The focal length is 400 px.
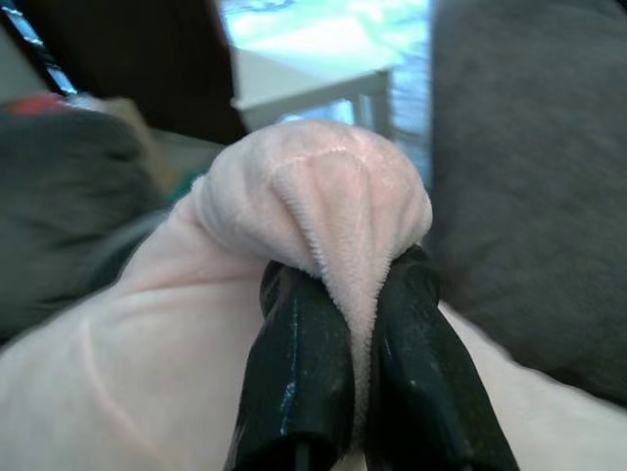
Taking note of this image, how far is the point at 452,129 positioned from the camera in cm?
35.6

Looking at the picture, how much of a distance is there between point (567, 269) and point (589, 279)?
1.2 centimetres

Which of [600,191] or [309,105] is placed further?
[309,105]

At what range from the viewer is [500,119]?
0.331m

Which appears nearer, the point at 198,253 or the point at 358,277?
the point at 358,277

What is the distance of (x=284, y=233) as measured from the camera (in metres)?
0.074

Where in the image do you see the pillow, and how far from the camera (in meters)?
(334, 196), 0.074 meters

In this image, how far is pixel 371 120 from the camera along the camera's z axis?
36.91 inches

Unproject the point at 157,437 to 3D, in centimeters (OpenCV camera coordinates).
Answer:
(-4.6, 5.9, 11.4)

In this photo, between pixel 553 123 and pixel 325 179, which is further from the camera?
pixel 553 123

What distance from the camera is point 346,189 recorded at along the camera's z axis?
74mm

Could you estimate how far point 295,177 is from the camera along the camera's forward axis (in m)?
0.075

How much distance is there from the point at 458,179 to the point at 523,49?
195 millimetres

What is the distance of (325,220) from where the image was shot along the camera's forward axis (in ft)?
0.233

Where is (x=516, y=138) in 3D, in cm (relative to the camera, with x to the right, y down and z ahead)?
(15.7, -7.3, 30.9)

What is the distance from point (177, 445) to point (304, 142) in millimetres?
91

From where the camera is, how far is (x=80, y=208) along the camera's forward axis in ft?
1.445

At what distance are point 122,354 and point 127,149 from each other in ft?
1.445
